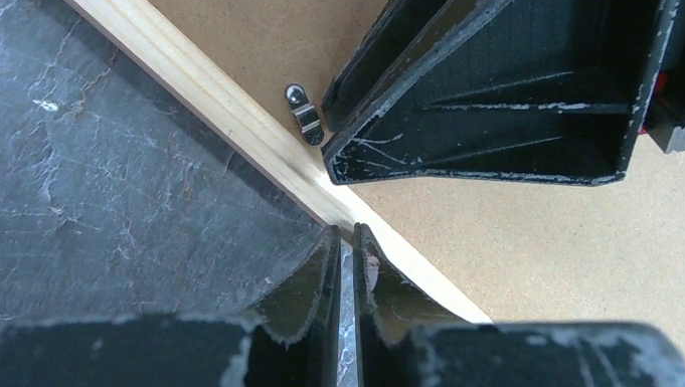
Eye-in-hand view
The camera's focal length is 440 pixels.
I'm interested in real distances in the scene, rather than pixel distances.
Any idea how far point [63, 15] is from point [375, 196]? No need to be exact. From point [63, 15] to point [375, 196] it is 12 cm.
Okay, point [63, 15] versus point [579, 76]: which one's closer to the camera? When point [63, 15] and point [579, 76] are compared by distance to the camera, the closer is point [579, 76].
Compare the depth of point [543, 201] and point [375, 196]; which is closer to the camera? Between point [543, 201] and point [375, 196], the one more in the foreground is point [375, 196].
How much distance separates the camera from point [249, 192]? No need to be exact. Along the camera's viewing axis, point [249, 192] is 16 cm out.
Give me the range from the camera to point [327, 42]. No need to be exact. The camera sees point [327, 42] at a depth of 15 cm.
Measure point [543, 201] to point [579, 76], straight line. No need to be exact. The distance from point [543, 201] to point [579, 76] is 10 cm.
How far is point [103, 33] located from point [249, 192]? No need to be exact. The actual distance between point [103, 33] and point [249, 192] is close to 7 cm.
